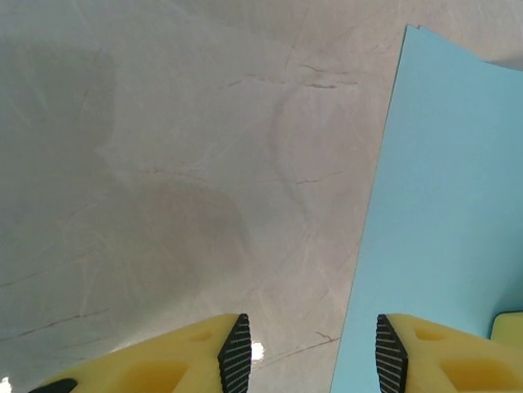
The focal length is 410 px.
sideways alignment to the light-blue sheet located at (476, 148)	Right 6.4 cm
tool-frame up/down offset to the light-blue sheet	Up 1.4 cm
